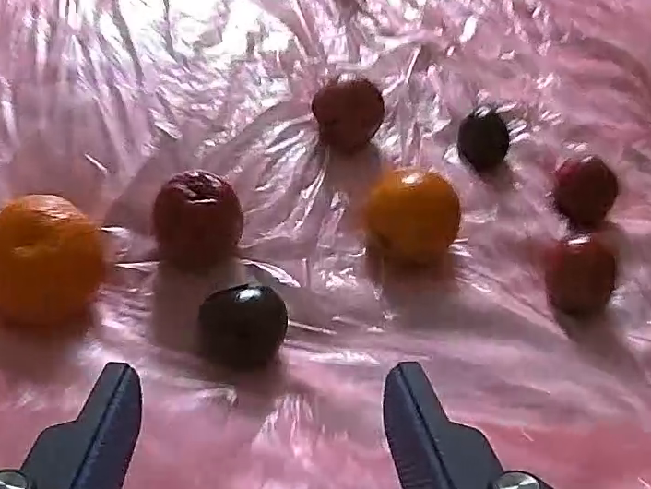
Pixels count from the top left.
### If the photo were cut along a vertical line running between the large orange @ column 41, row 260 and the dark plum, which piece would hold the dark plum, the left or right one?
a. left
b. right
b

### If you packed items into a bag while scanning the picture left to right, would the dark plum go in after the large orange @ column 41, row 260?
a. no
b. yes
b

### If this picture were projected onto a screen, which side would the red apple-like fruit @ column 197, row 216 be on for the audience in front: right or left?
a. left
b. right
a

